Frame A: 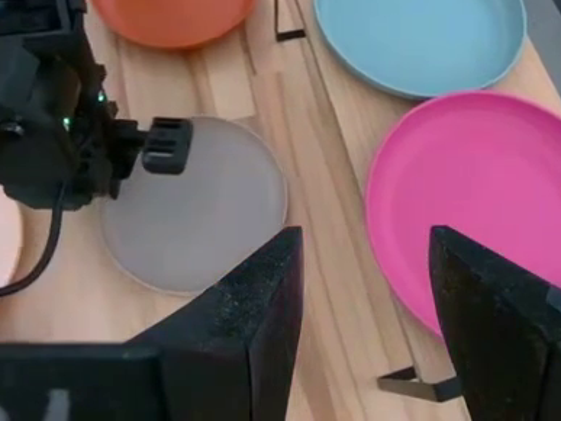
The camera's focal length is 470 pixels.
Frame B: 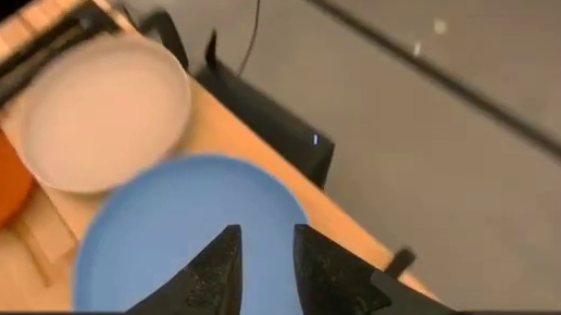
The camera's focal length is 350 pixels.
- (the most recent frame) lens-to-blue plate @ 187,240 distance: 326 millimeters
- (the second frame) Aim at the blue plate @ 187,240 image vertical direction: Down
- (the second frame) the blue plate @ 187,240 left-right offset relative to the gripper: Left by 57 millimeters
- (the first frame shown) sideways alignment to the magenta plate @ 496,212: Right by 120 millimeters
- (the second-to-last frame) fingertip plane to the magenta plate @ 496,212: 231 millimeters
